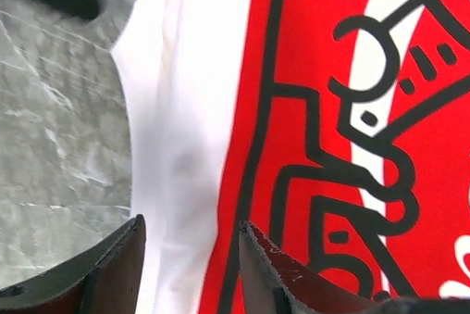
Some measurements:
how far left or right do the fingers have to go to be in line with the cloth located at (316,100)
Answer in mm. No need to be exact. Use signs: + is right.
+59
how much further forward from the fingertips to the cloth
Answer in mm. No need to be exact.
64
